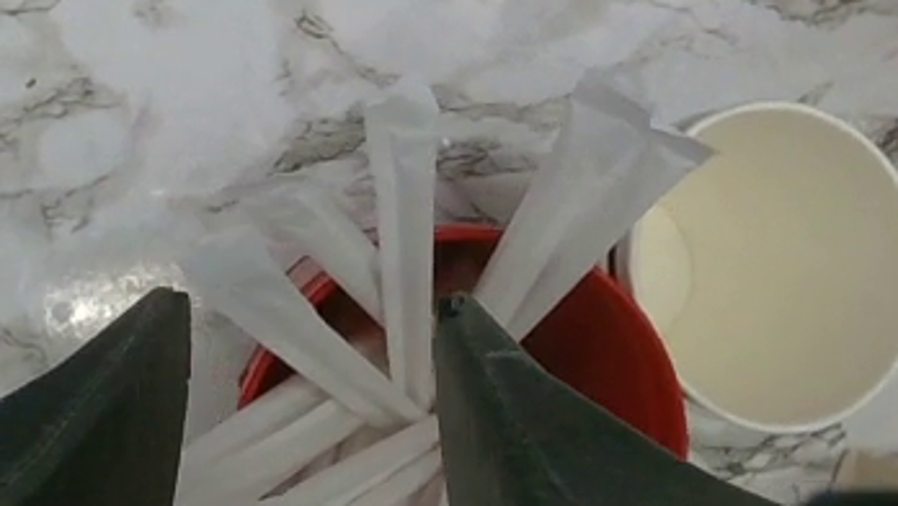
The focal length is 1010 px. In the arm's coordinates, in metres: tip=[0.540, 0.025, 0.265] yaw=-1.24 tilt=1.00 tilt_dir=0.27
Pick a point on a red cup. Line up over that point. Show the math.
Red cup: at (594, 342)
Spot straight below the gripper: (297, 311)
Gap right in the picture ≈ 0.080 m
Gap up in the picture ≈ -0.010 m
Picture right, in the arm's axes = (cos(yaw), sin(yaw)) = (cos(-1.24), sin(-1.24)) = (0.325, -0.946)
Picture up, in the arm's axes = (-sin(yaw), cos(yaw)) = (0.946, 0.325)
Move = gap right × picture right + gap up × picture up = 0.080 × (0.325, -0.946) + (-0.010) × (0.946, 0.325) = (0.017, -0.079) m
Goal = tip + move = (0.540, 0.025) + (0.017, -0.079) = (0.557, -0.054) m
Distance to move = √(0.017² + (-0.079)²) = 0.081 m
Lined up before the move (within 0.02 m)? 0.081 ≥ 0.02, so no
